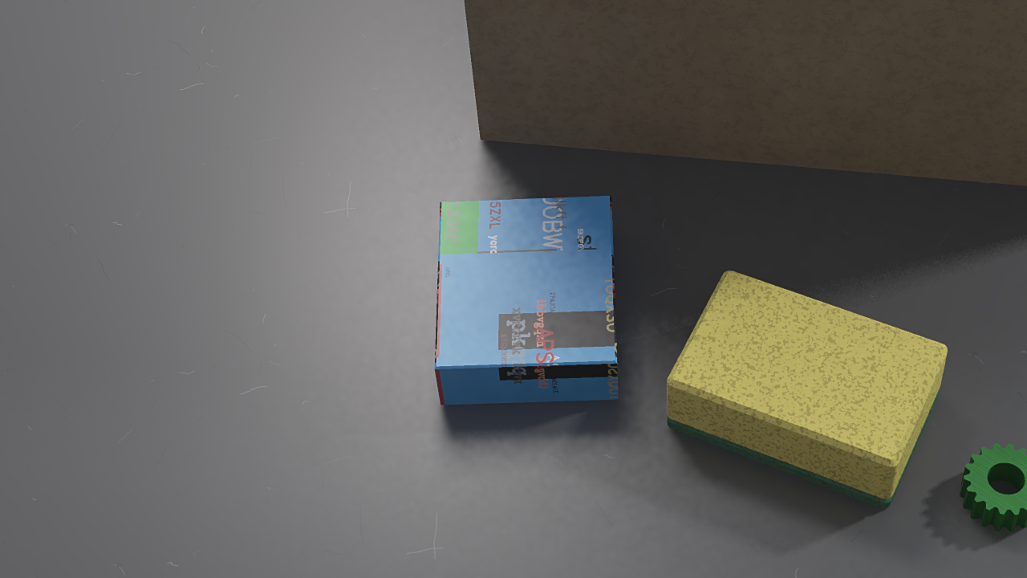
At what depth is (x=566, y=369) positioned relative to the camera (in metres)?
0.77

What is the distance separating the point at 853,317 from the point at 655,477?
99 mm

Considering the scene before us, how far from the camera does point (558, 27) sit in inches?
31.79

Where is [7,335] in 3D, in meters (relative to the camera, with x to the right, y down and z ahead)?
(-0.213, 0.020, 0.826)

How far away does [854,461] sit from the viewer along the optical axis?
733 millimetres

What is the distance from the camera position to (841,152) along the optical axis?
0.84 metres

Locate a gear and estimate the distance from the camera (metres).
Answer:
(989, 498), 0.735 metres

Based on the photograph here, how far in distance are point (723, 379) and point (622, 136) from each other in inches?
5.92

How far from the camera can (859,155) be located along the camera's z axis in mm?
841

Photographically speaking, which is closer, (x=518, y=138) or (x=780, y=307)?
(x=780, y=307)

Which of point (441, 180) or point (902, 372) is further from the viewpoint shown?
point (441, 180)

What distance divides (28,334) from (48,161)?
3.76 inches

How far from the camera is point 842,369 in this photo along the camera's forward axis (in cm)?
74.9

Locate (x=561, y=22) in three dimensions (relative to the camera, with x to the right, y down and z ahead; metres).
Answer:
(0.020, -0.109, 0.805)

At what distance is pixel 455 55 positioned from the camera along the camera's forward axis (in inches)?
35.64

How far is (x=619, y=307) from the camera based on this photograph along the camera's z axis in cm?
81.5

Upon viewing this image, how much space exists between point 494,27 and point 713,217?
0.12m

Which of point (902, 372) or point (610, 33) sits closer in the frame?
point (902, 372)
